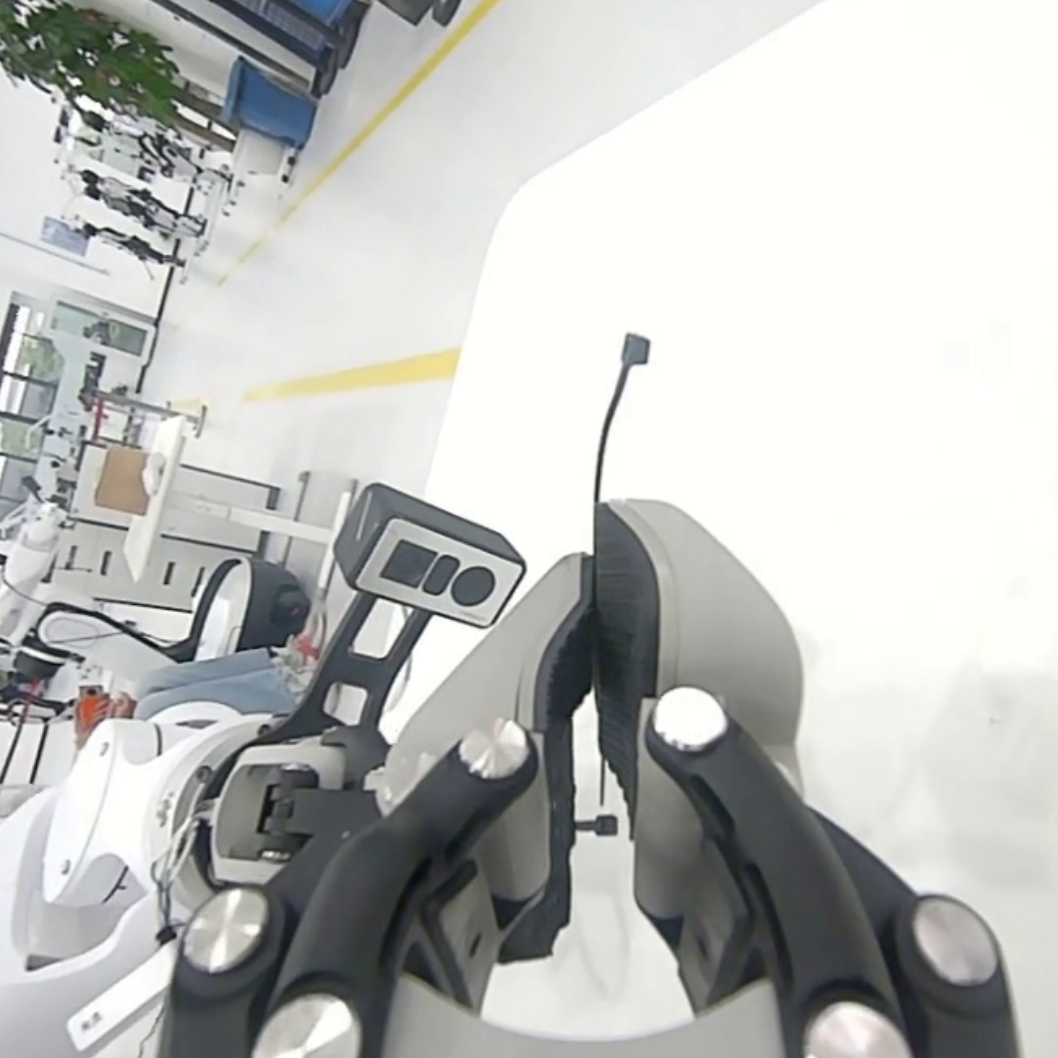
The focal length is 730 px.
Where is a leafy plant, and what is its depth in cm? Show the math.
Location: (54, 46)
Endpoints: (63, 101), (96, 10)
Size in the image = √((96 − 63)² + (101 − 10)²) = 97 px
True size ≈ 58.2 cm
Depth = focal length × true size / size in the image = 730 × 58.2 / 97 = 438.0 cm
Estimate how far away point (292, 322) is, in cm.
423.5
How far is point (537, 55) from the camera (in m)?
2.379
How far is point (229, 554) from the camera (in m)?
3.248
